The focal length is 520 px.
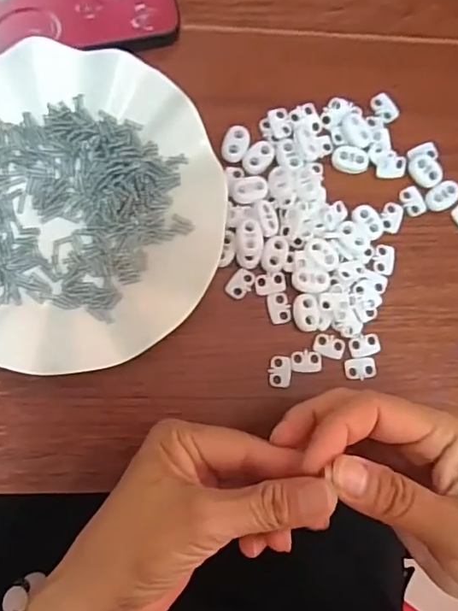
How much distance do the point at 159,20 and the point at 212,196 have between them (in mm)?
121

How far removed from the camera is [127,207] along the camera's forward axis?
0.31 metres

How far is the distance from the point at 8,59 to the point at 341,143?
204 mm

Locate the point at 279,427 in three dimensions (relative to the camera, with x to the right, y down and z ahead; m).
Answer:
(0.023, 0.057, 0.238)

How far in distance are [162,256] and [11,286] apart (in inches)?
3.50

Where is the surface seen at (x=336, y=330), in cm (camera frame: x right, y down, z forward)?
(6.4, 1.6, 32.3)

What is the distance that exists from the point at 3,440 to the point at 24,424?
1.5 centimetres

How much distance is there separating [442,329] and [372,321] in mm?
46

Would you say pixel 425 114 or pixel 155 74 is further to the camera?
pixel 425 114

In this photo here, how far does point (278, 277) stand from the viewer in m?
0.32

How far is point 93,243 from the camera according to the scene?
0.30 metres

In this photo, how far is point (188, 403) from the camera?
0.984ft

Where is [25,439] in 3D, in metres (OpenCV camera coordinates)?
(-0.118, 0.077, 0.281)

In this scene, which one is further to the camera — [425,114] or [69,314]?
[425,114]

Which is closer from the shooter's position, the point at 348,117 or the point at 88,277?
the point at 88,277

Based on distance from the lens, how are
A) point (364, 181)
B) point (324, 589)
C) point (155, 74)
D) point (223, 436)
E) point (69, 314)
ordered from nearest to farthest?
point (223, 436) < point (69, 314) < point (155, 74) < point (364, 181) < point (324, 589)

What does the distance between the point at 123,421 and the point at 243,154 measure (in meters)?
0.18

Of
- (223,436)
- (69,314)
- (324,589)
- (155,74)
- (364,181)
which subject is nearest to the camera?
(223,436)

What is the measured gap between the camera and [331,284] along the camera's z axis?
327mm

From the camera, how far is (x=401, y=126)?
36.1 cm

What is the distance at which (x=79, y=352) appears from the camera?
10.88 inches

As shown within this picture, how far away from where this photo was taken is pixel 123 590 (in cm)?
19.6

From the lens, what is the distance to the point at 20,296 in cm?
28.9
